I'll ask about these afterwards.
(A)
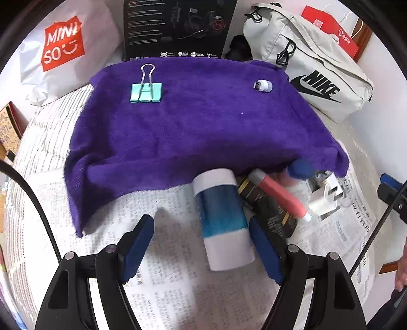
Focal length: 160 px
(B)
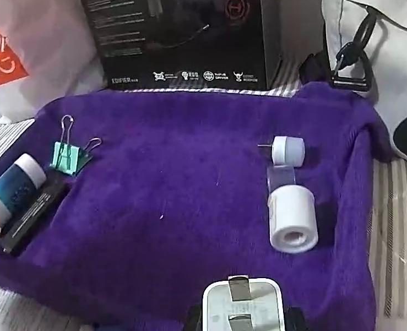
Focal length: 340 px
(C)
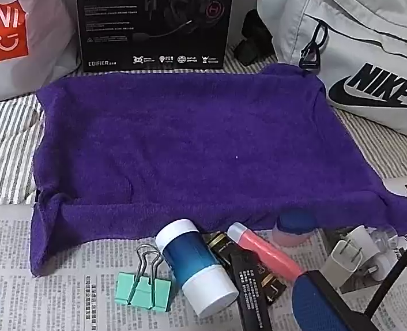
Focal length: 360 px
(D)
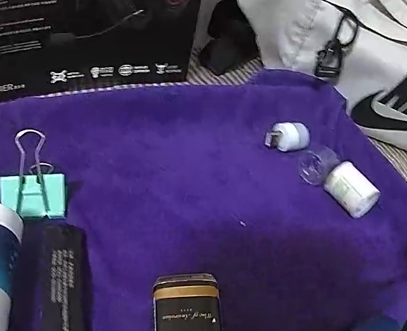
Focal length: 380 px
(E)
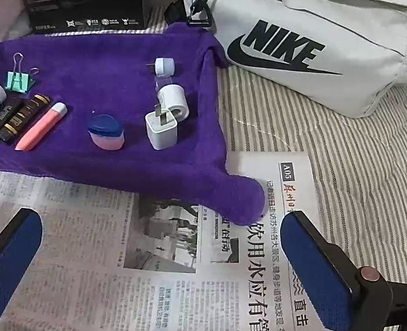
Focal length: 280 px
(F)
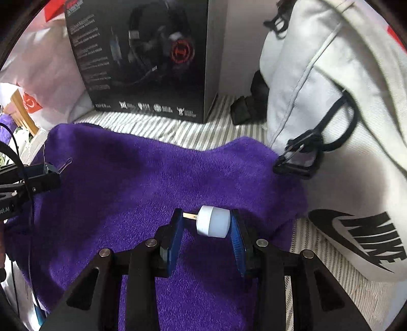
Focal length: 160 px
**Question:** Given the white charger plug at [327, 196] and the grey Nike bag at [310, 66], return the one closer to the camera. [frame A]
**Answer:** Of the white charger plug at [327, 196] and the grey Nike bag at [310, 66], nearest the camera position is the white charger plug.

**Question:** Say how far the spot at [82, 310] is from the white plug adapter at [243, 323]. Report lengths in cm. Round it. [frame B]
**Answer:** The actual distance between the spot at [82, 310] and the white plug adapter at [243, 323] is close to 11 cm.

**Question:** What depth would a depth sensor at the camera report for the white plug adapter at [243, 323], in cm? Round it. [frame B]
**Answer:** Looking through the camera, the white plug adapter at [243, 323] is about 10 cm away.

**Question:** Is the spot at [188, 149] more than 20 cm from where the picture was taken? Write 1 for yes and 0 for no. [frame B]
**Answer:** 1

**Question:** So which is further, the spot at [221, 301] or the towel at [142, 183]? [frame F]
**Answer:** In terms of distance to the camera, between the spot at [221, 301] and the towel at [142, 183] the larger belongs to the towel at [142, 183].

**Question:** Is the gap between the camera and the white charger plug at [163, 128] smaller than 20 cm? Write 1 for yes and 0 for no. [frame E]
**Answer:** 0

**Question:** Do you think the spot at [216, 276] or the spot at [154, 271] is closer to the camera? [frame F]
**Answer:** Of the spot at [216, 276] and the spot at [154, 271], the one in front from the camera's view is the spot at [154, 271].

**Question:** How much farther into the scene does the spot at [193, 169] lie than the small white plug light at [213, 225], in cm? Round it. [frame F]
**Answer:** The depth of the spot at [193, 169] minus the depth of the small white plug light at [213, 225] comes out to 3 cm.

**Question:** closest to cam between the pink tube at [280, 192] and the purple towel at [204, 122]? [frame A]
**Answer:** The pink tube at [280, 192] and the purple towel at [204, 122] differ in depth, and the closer of them is the pink tube.

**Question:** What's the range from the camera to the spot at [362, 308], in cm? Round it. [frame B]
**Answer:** Seen from the camera, the spot at [362, 308] lies at a depth of 13 cm.

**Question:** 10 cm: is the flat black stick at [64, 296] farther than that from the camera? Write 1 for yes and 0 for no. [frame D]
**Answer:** 1

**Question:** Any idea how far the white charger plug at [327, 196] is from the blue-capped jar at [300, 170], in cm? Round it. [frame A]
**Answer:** distance from the white charger plug at [327, 196] to the blue-capped jar at [300, 170] is roughly 5 cm

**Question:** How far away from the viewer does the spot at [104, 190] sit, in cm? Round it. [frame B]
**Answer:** The depth of the spot at [104, 190] is 28 cm.

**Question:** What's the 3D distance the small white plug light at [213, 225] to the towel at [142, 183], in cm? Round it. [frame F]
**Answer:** The actual distance between the small white plug light at [213, 225] and the towel at [142, 183] is close to 8 cm.

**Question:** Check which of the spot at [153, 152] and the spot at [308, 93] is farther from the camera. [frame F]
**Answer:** Of the spot at [153, 152] and the spot at [308, 93], the one with the larger depth is the spot at [153, 152].

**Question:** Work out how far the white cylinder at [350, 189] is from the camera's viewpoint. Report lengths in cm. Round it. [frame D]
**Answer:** The scene depth at the white cylinder at [350, 189] is 26 cm.

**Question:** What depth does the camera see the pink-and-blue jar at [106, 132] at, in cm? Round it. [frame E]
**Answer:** Measured from the camera, the pink-and-blue jar at [106, 132] is 25 cm away.

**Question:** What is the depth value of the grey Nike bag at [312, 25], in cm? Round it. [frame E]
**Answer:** The distance from the camera to the grey Nike bag at [312, 25] is 27 cm.

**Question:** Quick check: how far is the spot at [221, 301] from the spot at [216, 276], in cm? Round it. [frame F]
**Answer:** distance from the spot at [221, 301] to the spot at [216, 276] is roughly 2 cm

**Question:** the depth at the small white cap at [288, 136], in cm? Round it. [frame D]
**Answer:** The distance between the lens and the small white cap at [288, 136] is 30 cm.

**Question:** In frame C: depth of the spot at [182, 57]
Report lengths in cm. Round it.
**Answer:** The photo places the spot at [182, 57] at a depth of 50 cm.

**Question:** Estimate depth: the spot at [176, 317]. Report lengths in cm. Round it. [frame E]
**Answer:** The spot at [176, 317] lies at roughly 20 cm from the camera.

